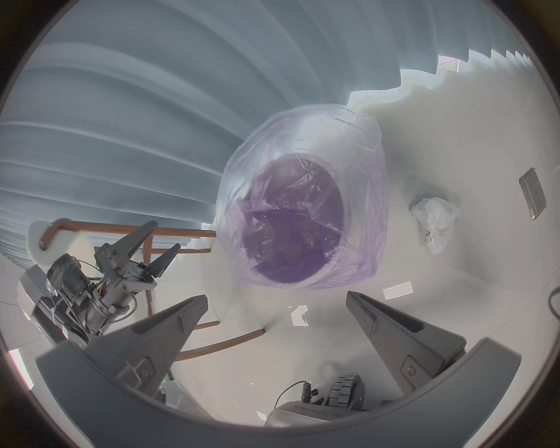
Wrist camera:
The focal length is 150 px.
(1) Depth-wise, point (198, 161) or point (390, 141): which comes first? Format: JSON
Solution: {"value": "point (390, 141)"}
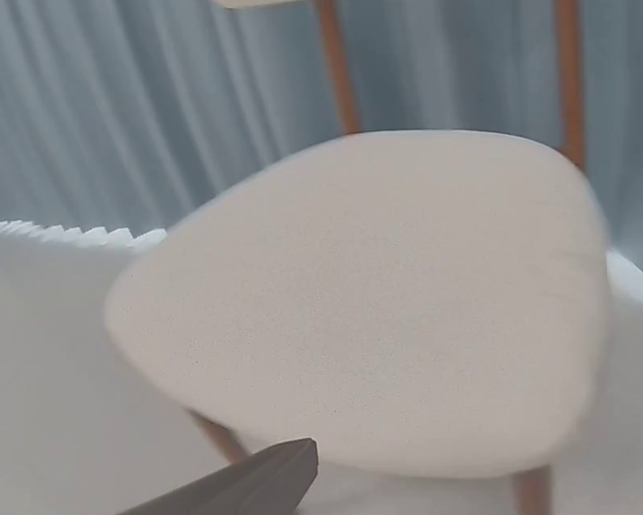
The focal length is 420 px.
(2) Depth-wise, point (534, 180) or point (341, 476): which comes first? Format: JSON
Solution: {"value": "point (534, 180)"}
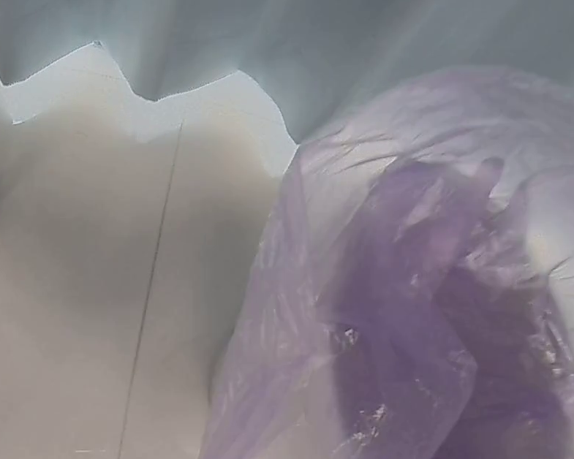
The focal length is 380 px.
(3) Depth-wise, point (196, 302) or point (184, 161): which comes first? Format: JSON
Solution: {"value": "point (196, 302)"}
